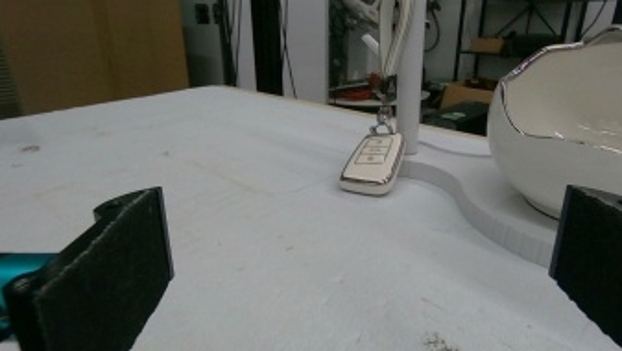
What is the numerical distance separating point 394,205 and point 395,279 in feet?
0.282

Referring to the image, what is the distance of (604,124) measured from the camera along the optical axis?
0.881ft

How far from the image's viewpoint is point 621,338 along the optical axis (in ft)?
0.236

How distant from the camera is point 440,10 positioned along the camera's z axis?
326.3 cm

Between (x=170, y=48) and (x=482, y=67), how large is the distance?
2.266 meters

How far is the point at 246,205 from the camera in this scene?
0.968ft

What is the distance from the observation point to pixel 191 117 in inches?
21.37

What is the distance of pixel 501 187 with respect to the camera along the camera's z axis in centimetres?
28.2

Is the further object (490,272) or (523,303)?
(490,272)

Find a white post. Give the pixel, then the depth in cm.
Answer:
(412, 56), 32.2 cm

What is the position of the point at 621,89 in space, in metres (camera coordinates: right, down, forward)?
(0.200, -0.055, 0.256)

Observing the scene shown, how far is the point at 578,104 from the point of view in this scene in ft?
0.900

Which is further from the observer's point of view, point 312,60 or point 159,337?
point 312,60

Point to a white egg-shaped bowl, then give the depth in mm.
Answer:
(619,111), 261 mm

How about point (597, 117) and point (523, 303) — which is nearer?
point (523, 303)

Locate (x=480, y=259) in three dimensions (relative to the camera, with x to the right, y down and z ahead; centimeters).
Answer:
(9.7, 4.8, 22.5)

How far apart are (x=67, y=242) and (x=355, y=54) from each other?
3.294 meters

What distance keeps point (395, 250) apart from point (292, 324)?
8.3 cm

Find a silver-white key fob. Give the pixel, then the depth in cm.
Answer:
(373, 163), 31.8 cm

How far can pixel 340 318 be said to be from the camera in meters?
0.185
